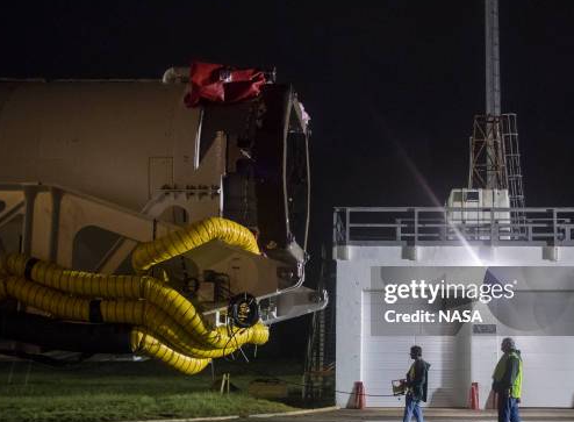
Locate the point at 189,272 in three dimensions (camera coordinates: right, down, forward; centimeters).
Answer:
(-72, 46, 696)

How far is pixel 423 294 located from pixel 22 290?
18.0 m

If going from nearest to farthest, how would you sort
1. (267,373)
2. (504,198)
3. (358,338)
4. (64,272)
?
(64,272)
(358,338)
(504,198)
(267,373)

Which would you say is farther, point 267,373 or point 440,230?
point 267,373

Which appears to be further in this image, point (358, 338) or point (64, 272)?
point (358, 338)

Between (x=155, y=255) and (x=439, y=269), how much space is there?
17930mm

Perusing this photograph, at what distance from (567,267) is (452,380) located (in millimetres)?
4032

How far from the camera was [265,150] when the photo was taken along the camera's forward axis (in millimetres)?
6604

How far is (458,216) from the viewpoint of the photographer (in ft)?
85.6

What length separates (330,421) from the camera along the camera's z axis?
63.3 ft

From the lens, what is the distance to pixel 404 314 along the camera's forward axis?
23.5 m

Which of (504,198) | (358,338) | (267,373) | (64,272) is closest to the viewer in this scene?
(64,272)

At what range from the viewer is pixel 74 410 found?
20024 mm

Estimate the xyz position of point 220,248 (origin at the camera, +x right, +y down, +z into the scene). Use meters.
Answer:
(-0.49, 0.27, 6.84)

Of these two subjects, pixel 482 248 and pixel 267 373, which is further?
pixel 267 373

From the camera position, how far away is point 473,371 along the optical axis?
898 inches

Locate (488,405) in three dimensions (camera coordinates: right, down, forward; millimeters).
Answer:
(4924, 4740, 22714)

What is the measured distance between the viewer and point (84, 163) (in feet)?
23.0

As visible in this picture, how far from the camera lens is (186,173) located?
6987 millimetres

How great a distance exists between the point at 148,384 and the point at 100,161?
21.7m

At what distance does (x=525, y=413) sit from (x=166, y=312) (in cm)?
1724

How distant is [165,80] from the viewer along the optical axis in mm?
7239

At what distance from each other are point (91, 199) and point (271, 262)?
1397 mm
